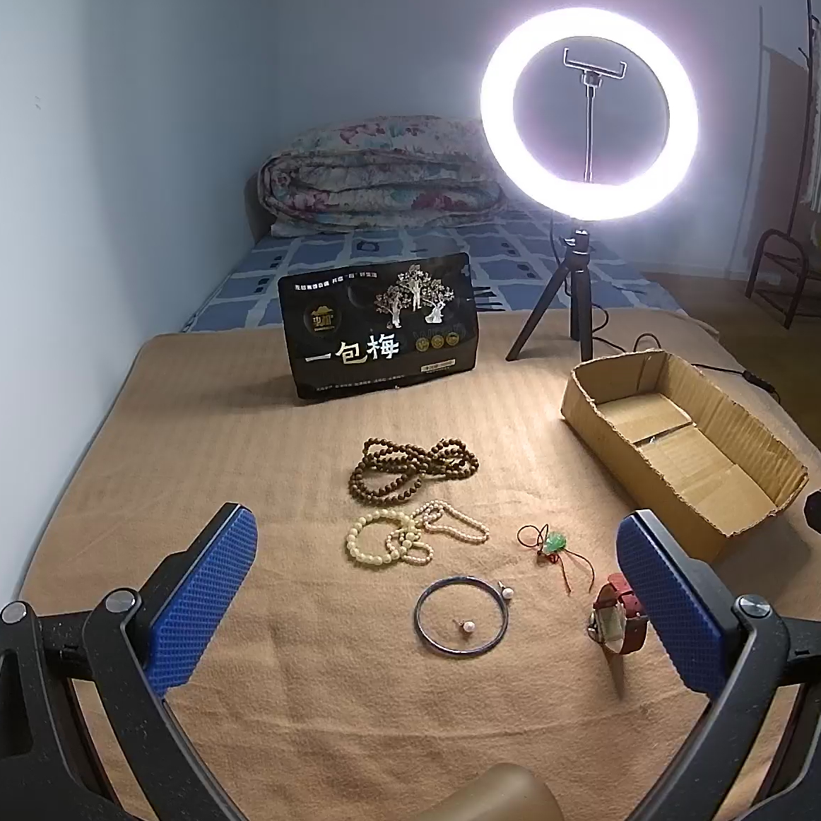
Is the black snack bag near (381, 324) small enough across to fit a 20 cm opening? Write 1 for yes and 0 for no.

1

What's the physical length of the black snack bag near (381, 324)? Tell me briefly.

Estimated 23.3 cm.

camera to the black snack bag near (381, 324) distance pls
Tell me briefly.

Around 51.2 cm.

